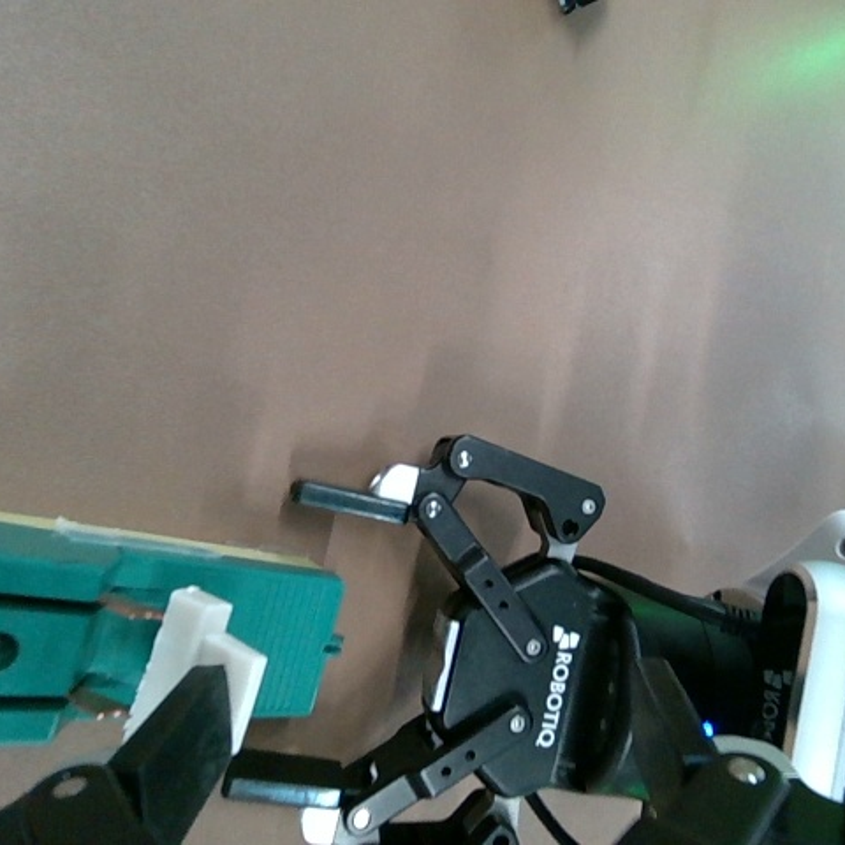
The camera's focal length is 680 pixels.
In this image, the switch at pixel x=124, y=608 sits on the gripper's left.
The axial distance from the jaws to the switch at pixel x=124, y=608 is 1.0 cm.
